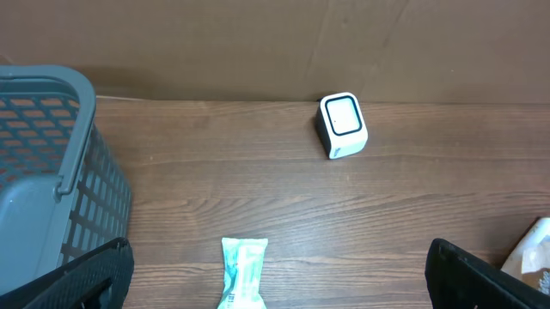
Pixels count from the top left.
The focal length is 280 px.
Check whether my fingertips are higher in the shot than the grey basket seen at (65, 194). no
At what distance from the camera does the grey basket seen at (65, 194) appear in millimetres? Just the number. 294
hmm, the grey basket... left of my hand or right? left
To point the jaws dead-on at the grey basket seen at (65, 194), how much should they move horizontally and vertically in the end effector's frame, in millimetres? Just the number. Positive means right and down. [-225, 95]
